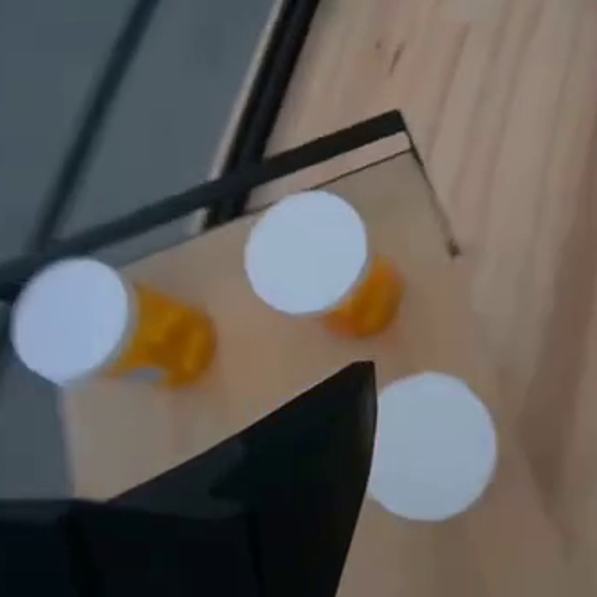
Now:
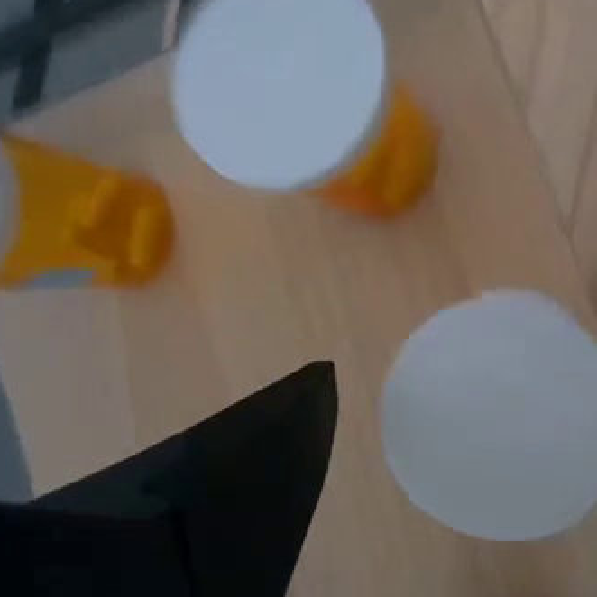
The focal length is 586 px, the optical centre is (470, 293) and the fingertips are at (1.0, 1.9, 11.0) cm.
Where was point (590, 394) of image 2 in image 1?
[475, 427]
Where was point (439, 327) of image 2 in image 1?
[393, 392]
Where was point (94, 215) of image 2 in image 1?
[164, 335]
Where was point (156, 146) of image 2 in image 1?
[214, 290]
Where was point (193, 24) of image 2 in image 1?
[265, 214]
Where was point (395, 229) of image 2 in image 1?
[370, 346]
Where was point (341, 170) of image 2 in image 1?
[342, 304]
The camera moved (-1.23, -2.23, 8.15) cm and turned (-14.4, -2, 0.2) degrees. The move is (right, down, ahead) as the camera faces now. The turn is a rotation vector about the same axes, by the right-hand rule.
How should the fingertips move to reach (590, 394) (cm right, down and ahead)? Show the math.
Match in image 1: (475, 427)
Lens distortion: small
Without the rotation = (475, 427) rotated by (14.4, 2, -0.2) degrees = (495, 277)
Parallax in y = 277 - 394 = -117 px
Pixels from centre = 277 - 293 = -16 px
Depth = (focal length * move down - pixels from centre * move ahead) / parallax = (586 * (-2.23) - (-16) * 8.15) / (-117) = (-1306.78 - (-130.4)) / (-117) = -1176.38 / (-117) = 10.1 cm
Right of the camera = (x - centre x) * depth / focal length = (590 - 470) * 10.1 / 586 = 2.1 cm
Down from the camera = (y - centre y) * depth / focal length = (394 - 293) * 10.1 / 586 = 1.7 cm
From the fingertips = (right, down, depth) - fingertips = (2.1, 1.7, 10.1) - (1.0, 1.9, 11.0) = (1.1, -0.2, -0.9) cm
Would closing now pinch that exact spot? yes
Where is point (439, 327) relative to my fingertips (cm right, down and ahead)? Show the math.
Match in image 1: (393, 392)
Lens distortion: small
Without the rotation = (393, 392) rotated by (14.4, 2, -0.2) degrees = (415, 244)
Parallax in y = 244 - 327 = -83 px
Pixels from centre = 244 - 293 = -49 px
Depth = (focal length * move down - pixels from centre * move ahead) / parallax = (586 * (-2.23) - (-49) * 8.15) / (-83) = (-1306.78 - (-399.35)) / (-83) = -907.43 / (-83) = 10.9 cm
Right of the camera = (x - centre x) * depth / focal length = (439 - 470) * 10.9 / 586 = -0.6 cm
Down from the camera = (y - centre y) * depth / focal length = (327 - 293) * 10.9 / 586 = 0.6 cm
From the fingertips = (right, down, depth) - fingertips = (-0.6, 0.6, 10.9) - (1.0, 1.9, 11.0) = (-1.6, -1.3, -0.1) cm
Would closing now pinch that exact spot? maybe
